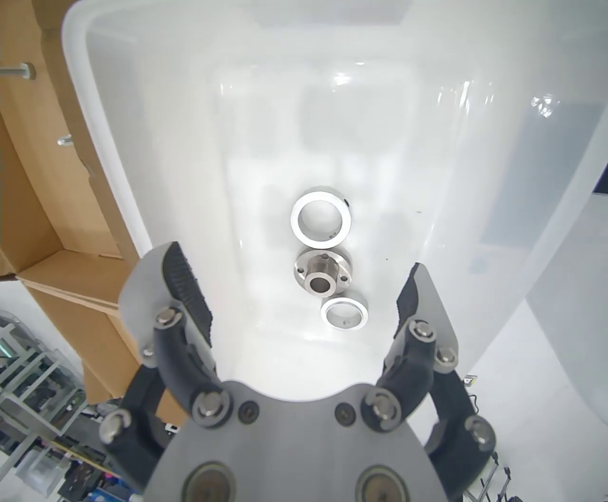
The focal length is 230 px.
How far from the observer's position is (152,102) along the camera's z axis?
176 millimetres

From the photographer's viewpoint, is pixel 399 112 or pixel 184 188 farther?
pixel 184 188

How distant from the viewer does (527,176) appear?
14.5 centimetres

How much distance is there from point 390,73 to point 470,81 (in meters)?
0.048

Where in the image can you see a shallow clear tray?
(109, 142)

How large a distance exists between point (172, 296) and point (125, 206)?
14.2 centimetres

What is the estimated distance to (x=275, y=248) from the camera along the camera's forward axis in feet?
0.740

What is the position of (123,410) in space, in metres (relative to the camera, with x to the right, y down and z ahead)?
(-0.052, 0.047, 0.064)

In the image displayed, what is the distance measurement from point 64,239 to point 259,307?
0.929ft

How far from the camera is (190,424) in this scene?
56 mm

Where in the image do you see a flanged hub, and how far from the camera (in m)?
(338,263), 0.206 m

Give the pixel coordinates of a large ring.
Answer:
(328, 240)

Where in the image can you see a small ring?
[349,324]

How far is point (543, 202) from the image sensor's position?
0.151 meters

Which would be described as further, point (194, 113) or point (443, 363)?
point (194, 113)

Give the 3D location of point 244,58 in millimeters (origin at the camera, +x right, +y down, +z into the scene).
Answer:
(-35, -133, 148)

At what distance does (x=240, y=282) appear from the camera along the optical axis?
0.262 m

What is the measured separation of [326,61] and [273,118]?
49 millimetres

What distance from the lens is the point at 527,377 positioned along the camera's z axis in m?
0.386

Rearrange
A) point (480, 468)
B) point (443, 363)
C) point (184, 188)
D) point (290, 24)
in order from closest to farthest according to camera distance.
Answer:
point (480, 468), point (443, 363), point (290, 24), point (184, 188)

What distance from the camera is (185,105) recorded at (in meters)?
0.172
